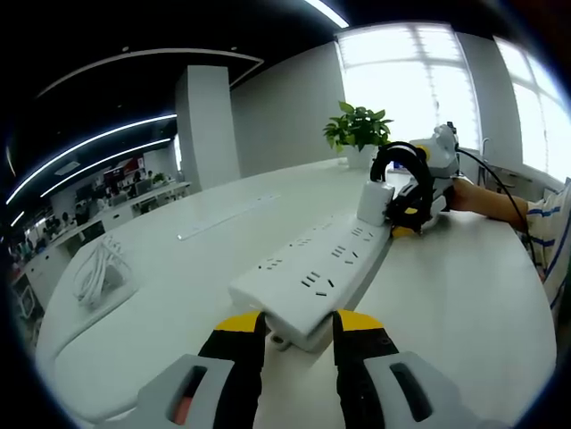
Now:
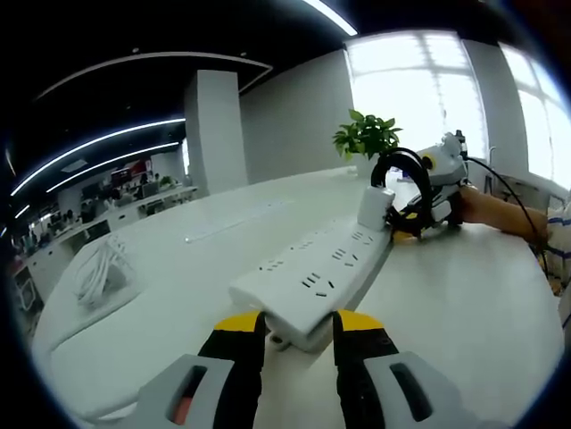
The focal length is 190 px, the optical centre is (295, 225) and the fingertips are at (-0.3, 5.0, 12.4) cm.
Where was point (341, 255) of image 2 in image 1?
[340, 252]
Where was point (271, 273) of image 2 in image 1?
[271, 271]
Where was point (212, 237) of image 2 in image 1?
[204, 233]
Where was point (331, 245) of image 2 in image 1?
[330, 242]
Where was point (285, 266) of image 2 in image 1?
[284, 265]
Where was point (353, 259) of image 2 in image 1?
[353, 256]
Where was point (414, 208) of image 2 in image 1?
[408, 201]
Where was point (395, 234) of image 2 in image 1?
[395, 230]
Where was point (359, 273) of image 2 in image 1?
[359, 271]
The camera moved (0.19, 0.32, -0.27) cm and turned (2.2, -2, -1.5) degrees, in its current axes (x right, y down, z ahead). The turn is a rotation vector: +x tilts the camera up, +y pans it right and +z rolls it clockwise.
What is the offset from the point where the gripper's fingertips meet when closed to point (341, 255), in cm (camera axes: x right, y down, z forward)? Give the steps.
Same point in image 1: (340, 252)
Lens distortion: small
With the camera's turn undone = (340, 252) rotated by (-2.2, 2, 1.5) degrees = (347, 261)
Parallax in x = 347 - 341 = 6 px, too small to triangulate
Depth ≈ 17.1 cm
Right of the camera ≈ 4.3 cm
Down from the camera ≈ 2.8 cm
Offset = (right, down, depth) - fingertips = (4.3, 2.8, 17.1) - (-0.3, 5.0, 12.4) = (4.6, -2.2, 4.7) cm
Is that point where the fingertips would close? no
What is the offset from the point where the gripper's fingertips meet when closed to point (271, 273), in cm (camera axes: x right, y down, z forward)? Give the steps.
Same point in image 1: (271, 271)
Lens distortion: small
With the camera's turn undone = (271, 271) rotated by (-2.2, 2, 1.5) degrees = (276, 278)
Parallax in x = 276 - 271 = 5 px, too small to triangulate
Depth ≈ 14.4 cm
Right of the camera = (x - centre x) × depth / focal length = (271 - 295) × 14.4 / 190 = -1.8 cm
Down from the camera = (y - centre y) × depth / focal length = (273 - 225) × 14.4 / 190 = 3.6 cm
Offset = (right, down, depth) - fingertips = (-1.8, 3.6, 14.4) - (-0.3, 5.0, 12.4) = (-1.5, -1.4, 2.0) cm
Is that point where the fingertips would close? no
